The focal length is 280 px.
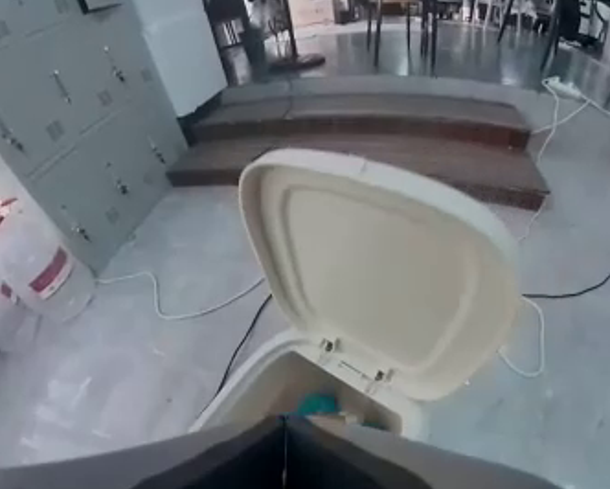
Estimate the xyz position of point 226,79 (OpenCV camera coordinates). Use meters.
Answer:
(-0.538, -1.183, 1.821)

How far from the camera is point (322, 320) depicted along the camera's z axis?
11.58 inches

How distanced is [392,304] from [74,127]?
133.1 cm

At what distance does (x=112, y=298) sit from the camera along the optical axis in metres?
0.957

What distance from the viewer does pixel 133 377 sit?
28.04 inches

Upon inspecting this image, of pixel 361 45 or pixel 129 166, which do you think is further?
pixel 361 45

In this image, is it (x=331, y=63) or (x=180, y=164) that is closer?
(x=180, y=164)

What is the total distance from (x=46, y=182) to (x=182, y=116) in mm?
850

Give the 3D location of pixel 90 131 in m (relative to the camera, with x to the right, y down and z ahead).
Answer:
(-0.899, -0.510, 0.975)

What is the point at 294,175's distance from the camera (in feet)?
0.512

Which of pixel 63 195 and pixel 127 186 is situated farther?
pixel 127 186

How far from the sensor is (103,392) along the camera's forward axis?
0.681 meters

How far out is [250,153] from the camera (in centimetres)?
135.6

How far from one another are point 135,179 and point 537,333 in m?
1.710

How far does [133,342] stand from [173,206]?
74.8 cm

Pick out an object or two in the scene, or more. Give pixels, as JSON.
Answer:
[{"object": "raised lid", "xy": [383, 265]}]

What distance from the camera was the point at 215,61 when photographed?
157.0 centimetres

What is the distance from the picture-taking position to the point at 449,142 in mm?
1182
